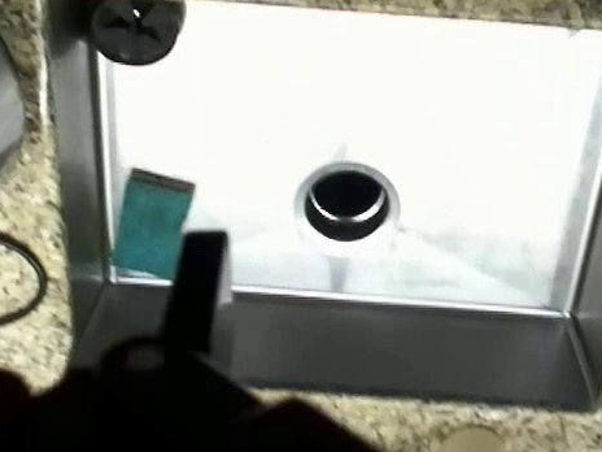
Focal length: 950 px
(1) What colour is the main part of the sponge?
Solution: Teal green
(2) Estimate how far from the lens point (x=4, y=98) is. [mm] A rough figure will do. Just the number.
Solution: 670
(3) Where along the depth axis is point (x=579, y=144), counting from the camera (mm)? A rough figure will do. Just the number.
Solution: 940
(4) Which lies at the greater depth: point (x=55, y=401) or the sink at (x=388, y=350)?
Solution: sink at (x=388, y=350)
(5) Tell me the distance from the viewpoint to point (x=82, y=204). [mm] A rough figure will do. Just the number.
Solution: 880
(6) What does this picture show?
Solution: A view from above of a metal kitchen sink with a sponge and a round black item in it, surrounded by a stone-look countertop, with a dark gripper in the foreground.
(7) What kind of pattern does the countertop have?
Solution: Speckled, like granite
